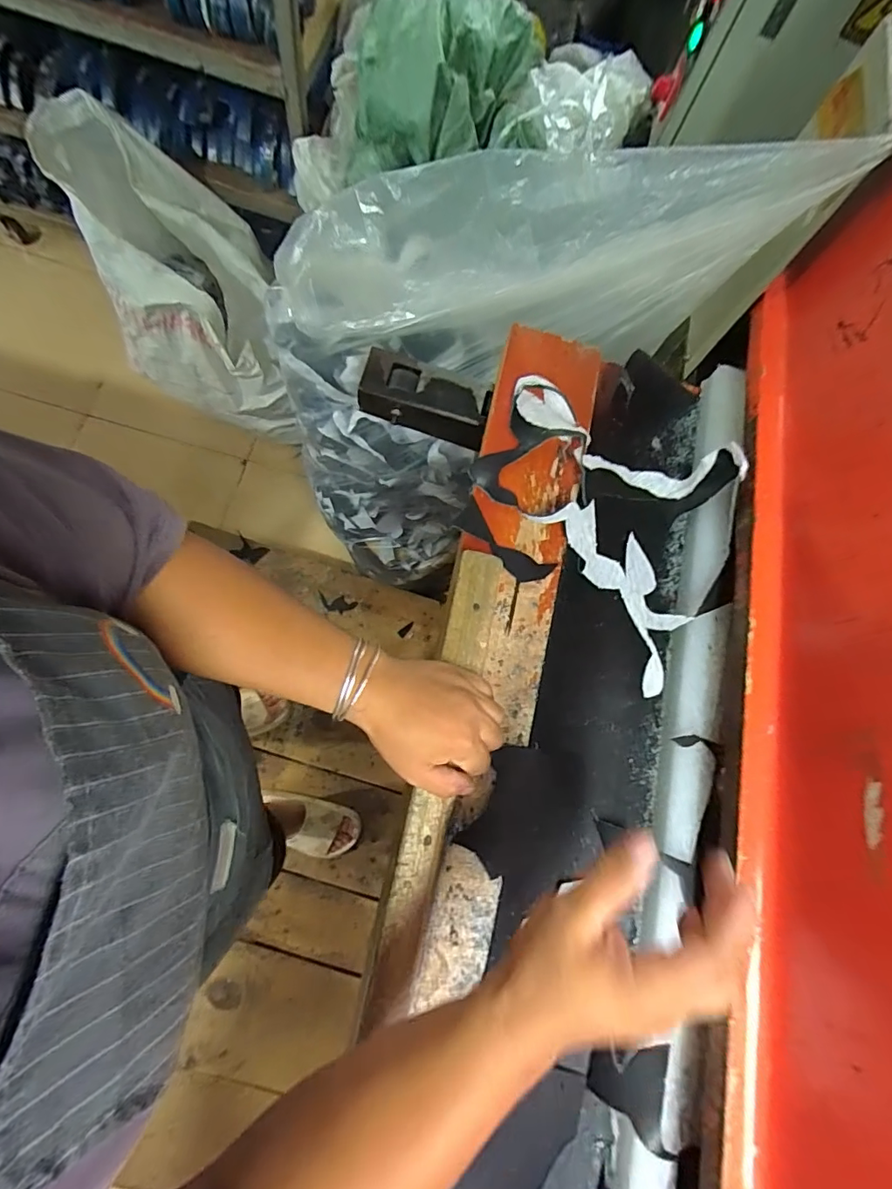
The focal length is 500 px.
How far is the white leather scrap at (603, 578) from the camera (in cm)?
52.6
